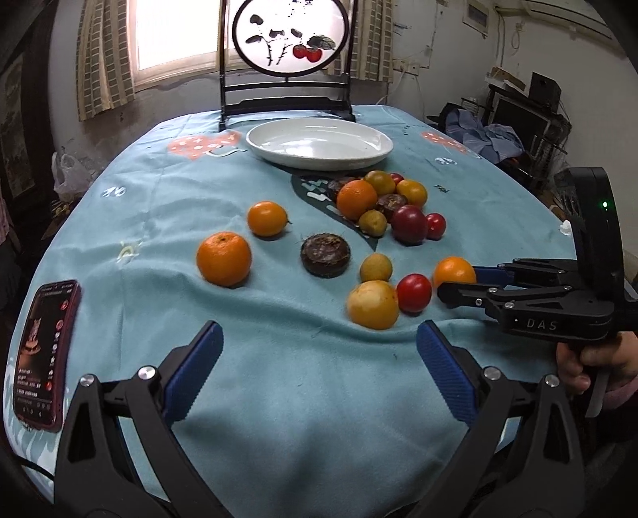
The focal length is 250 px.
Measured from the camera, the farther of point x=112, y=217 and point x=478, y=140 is point x=478, y=140.
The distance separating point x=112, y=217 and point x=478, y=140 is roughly 141 cm.
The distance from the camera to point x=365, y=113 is 70 cm.
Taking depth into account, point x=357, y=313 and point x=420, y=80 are 160 cm apart.
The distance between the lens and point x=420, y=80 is 114 cm.
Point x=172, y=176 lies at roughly 32 cm from the camera.
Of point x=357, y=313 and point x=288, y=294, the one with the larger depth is point x=288, y=294.
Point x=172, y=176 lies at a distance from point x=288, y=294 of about 28 cm.
